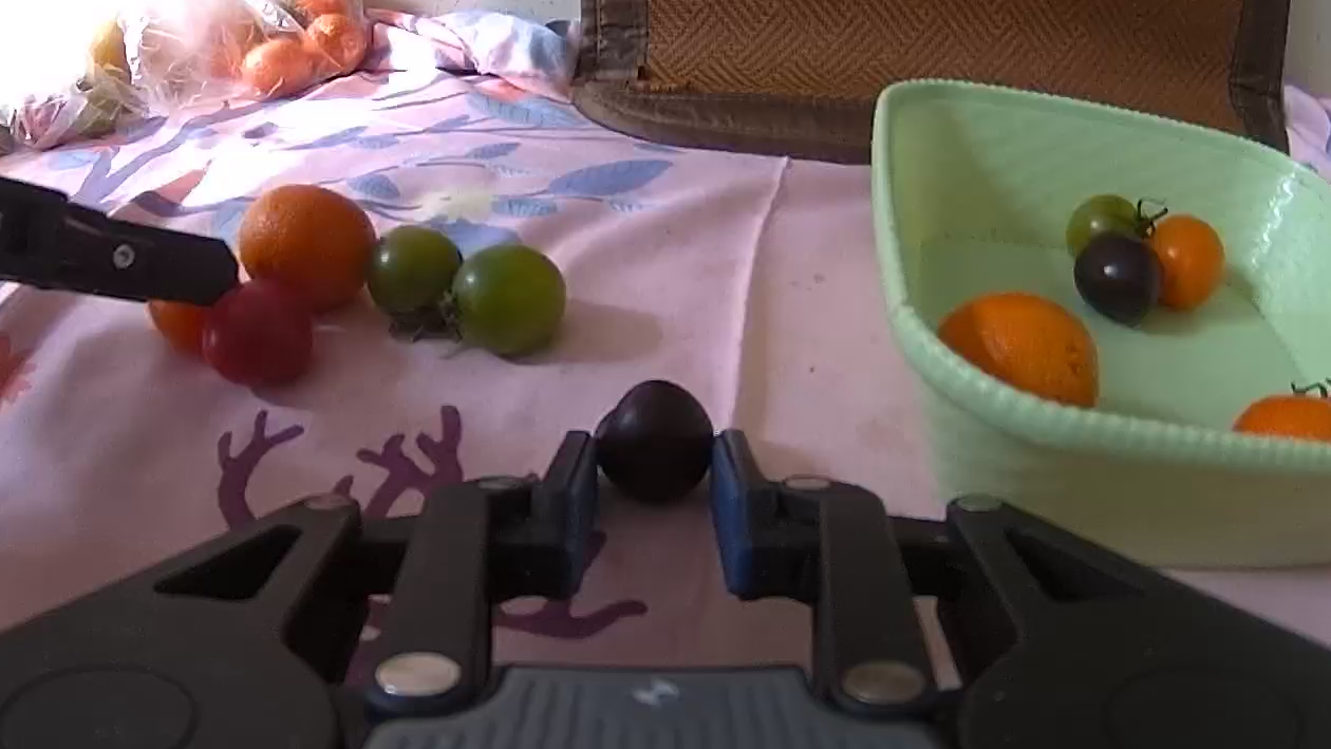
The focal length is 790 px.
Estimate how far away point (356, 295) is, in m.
0.216
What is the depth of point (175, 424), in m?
0.175
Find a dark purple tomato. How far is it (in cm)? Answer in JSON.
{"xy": [655, 443], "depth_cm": 13.3}
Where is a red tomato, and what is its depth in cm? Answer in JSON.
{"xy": [259, 332], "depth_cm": 17.9}
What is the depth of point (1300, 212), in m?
0.202
